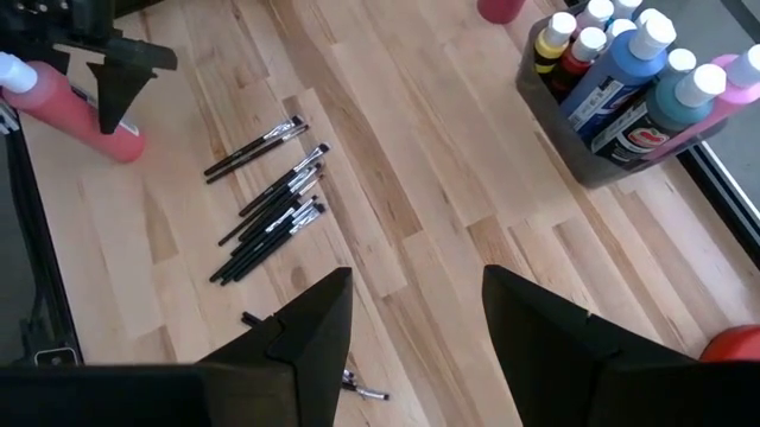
Centering the claw on the pink bottle at (38, 94) means moving it 0.329m to the left and 0.038m up.
The forward distance from the fingertips along the gripper's pointing direction to the pink bottle at (38, 94) is 0.266m.
